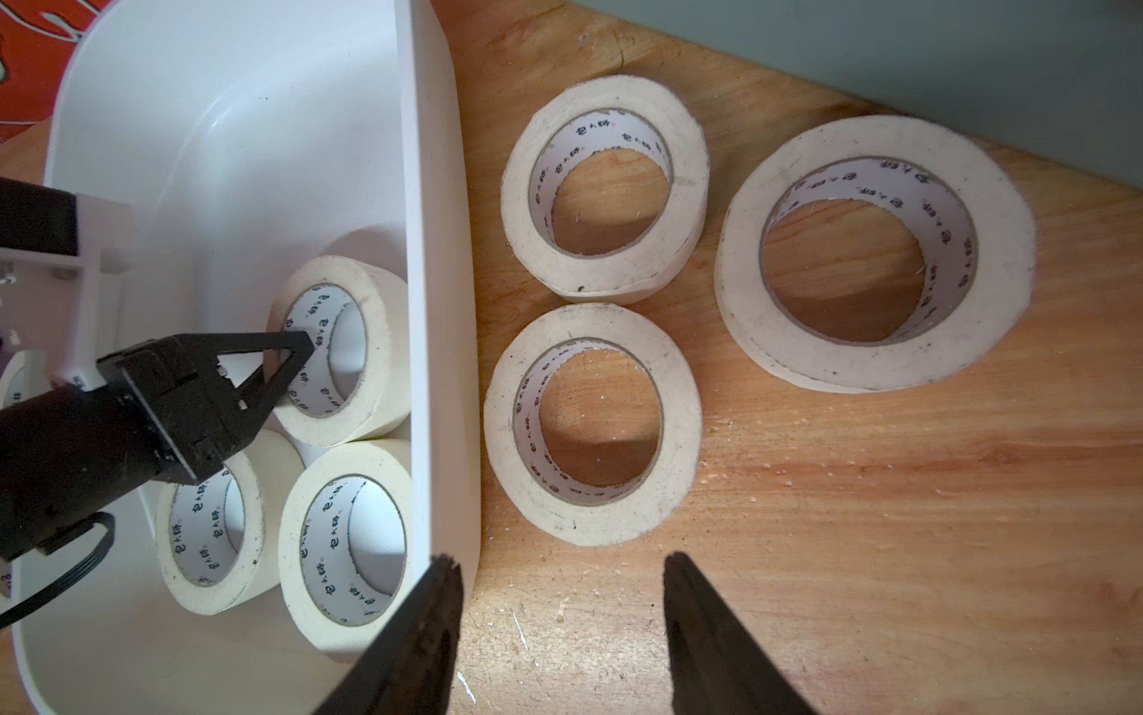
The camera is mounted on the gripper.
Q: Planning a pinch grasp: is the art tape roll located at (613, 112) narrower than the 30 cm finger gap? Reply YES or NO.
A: YES
